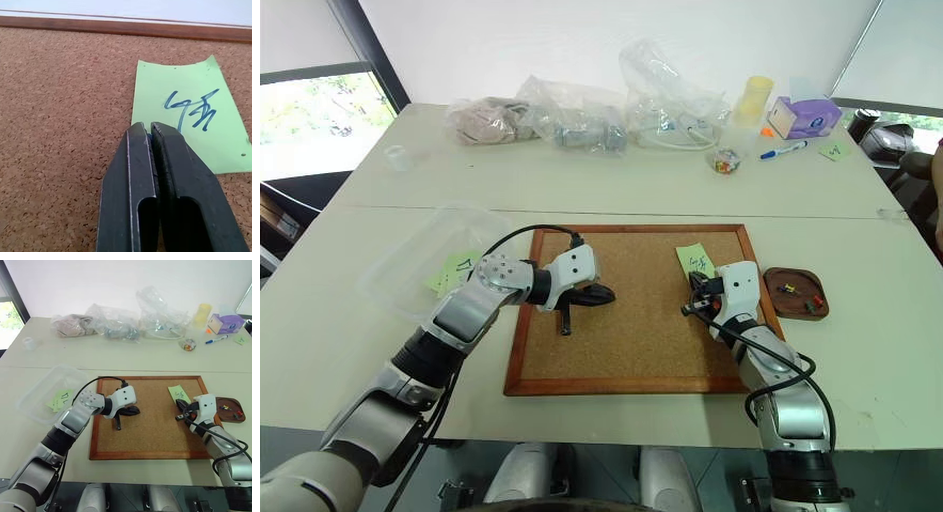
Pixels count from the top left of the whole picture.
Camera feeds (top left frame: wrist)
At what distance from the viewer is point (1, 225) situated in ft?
0.297

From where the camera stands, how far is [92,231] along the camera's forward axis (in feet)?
0.288

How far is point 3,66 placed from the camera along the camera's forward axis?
0.165 m

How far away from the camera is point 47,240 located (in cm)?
8.6

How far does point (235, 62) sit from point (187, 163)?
109 mm

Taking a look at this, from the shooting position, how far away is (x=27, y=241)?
0.087 meters

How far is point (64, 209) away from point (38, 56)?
0.123 meters

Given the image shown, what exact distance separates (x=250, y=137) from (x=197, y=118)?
1.03 inches

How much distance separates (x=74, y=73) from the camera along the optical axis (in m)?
0.154

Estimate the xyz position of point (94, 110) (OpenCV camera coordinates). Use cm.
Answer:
(-1.7, -0.9, 13.0)

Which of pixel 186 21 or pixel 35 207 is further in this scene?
pixel 186 21

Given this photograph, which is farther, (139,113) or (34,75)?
(34,75)

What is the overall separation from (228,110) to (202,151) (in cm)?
3.1

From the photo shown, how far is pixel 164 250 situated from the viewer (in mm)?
77

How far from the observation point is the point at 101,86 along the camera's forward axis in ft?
0.470

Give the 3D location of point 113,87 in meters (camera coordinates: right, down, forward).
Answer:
(-0.007, -0.024, 0.142)

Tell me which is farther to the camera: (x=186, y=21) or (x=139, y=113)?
(x=186, y=21)
